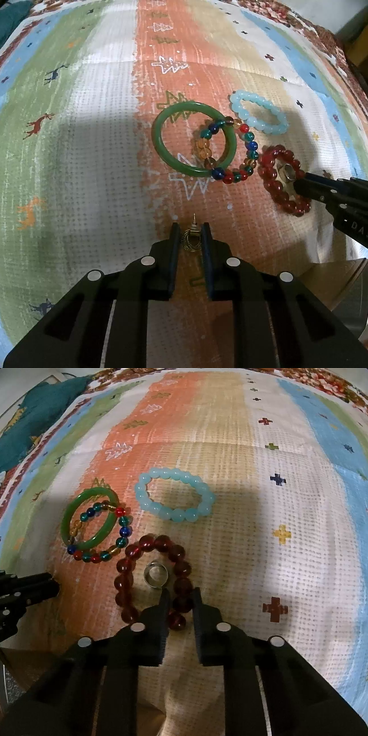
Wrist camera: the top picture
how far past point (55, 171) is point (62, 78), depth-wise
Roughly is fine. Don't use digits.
twenty-five millimetres
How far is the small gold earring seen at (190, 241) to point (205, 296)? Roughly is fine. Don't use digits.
forty-five millimetres
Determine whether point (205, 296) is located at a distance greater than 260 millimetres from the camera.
no
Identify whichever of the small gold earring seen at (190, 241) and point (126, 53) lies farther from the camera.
point (126, 53)
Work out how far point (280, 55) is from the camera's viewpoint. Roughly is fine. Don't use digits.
two hundred fifty-one millimetres
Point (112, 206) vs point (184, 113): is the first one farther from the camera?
no
